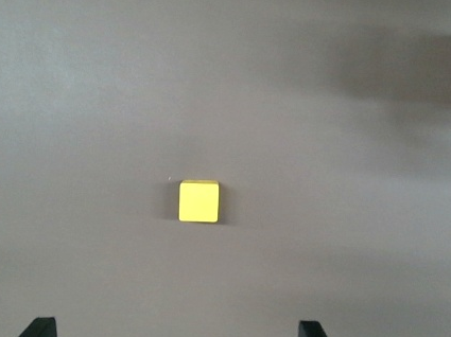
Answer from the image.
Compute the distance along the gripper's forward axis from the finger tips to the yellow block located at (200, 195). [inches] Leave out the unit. 14.4
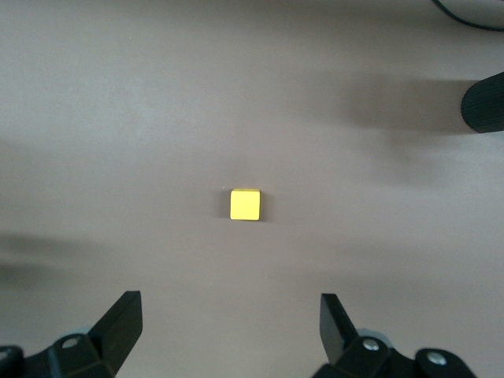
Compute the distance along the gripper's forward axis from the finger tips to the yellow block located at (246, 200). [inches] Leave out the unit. 14.4
